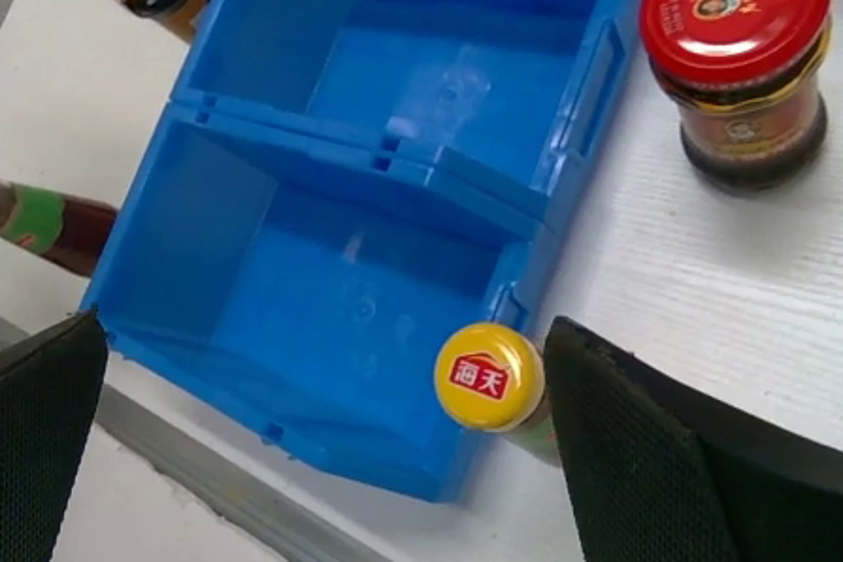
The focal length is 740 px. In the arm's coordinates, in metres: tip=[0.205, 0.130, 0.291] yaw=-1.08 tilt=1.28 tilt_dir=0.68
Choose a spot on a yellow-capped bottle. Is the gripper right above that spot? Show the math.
Yellow-capped bottle: at (491, 385)
Going straight down, the gripper lands at: (494, 387)
Offset right in the image ~ -0.001 m
Offset up in the image ~ 0.000 m
Image right, in the arm's axes = (cos(yaw), sin(yaw)) = (cos(-1.08), sin(-1.08)) = (0.471, -0.882)
Image up, in the arm's axes = (-sin(yaw), cos(yaw)) = (0.882, 0.471)
Move = offset right * image right + offset up * image up = -0.001 * (0.471, -0.882) + 0.000 * (0.882, 0.471) = (0.000, 0.001) m
Target = tip + move = (0.205, 0.130) + (0.000, 0.001) = (0.205, 0.131) m
Distance to move = sqrt(0.000**2 + 0.001**2) = 0.001 m
Lined up (within 0.02 m)? 0.001 < 0.02, so yes
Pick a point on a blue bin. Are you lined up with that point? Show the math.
Blue bin: at (285, 272)
Going straight down, the gripper lands at: (494, 387)
Offset right in the image ~ -0.220 m
Offset up in the image ~ 0.119 m
Image right, in the arm's axes = (cos(yaw), sin(yaw)) = (cos(-1.08), sin(-1.08)) = (0.471, -0.882)
Image up, in the arm's axes = (-sin(yaw), cos(yaw)) = (0.882, 0.471)
Move = offset right * image right + offset up * image up = -0.220 * (0.471, -0.882) + 0.119 * (0.882, 0.471) = (0.001, 0.250) m
Target = tip + move = (0.205, 0.130) + (0.001, 0.250) = (0.206, 0.380) m
Distance to move = sqrt(0.001**2 + 0.250**2) = 0.250 m
Lined up (within 0.02 m)? 0.250 >= 0.02, so no
